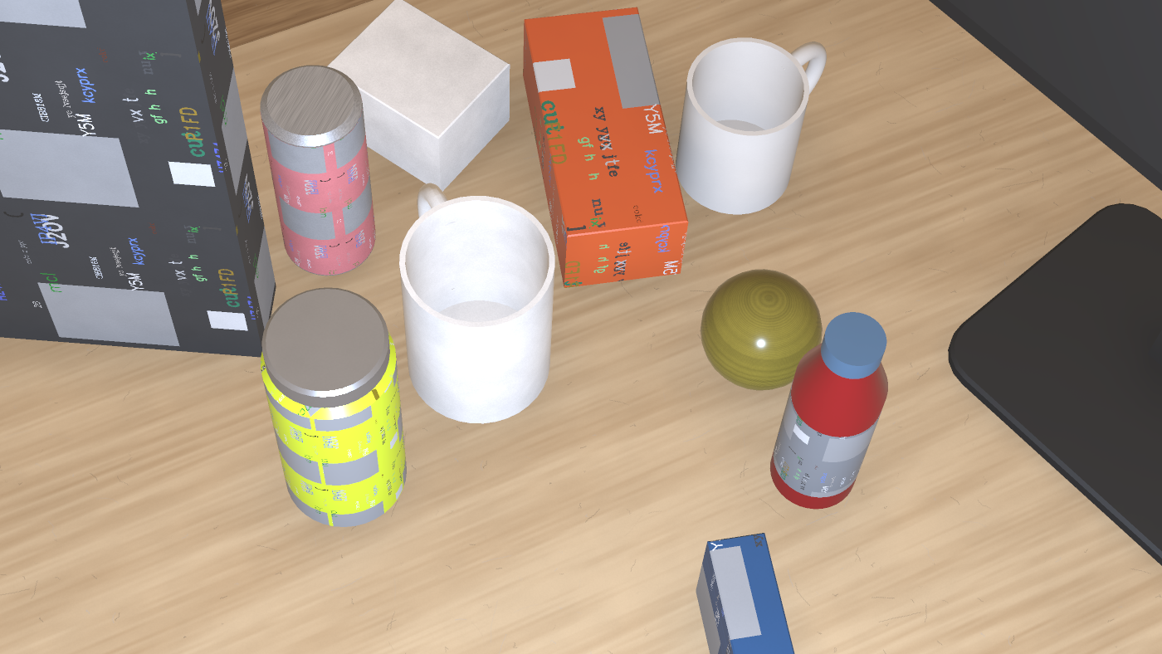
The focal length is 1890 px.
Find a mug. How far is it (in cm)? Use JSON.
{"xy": [744, 102], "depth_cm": 113.3}
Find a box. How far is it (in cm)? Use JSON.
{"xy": [602, 148], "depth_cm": 107.2}
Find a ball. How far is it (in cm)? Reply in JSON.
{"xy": [759, 329], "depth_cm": 100.7}
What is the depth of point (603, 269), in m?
1.077
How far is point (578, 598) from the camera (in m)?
0.993
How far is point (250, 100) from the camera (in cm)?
114.8
